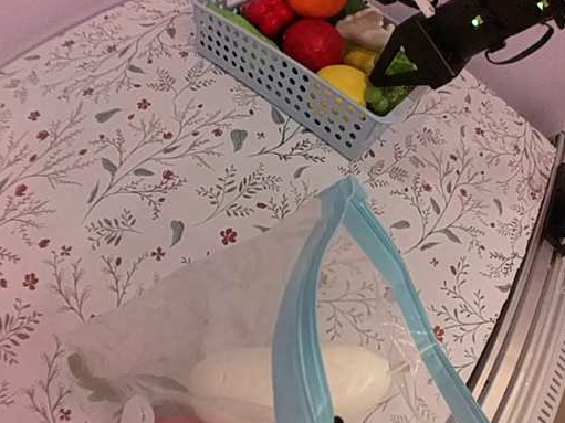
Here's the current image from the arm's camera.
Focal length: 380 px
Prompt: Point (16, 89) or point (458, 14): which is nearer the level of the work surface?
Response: It's point (16, 89).

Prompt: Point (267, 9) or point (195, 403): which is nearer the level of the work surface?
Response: Point (195, 403) is lower.

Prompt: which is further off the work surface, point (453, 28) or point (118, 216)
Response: Point (453, 28) is higher.

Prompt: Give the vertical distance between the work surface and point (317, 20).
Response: Its height is 9.2 cm.

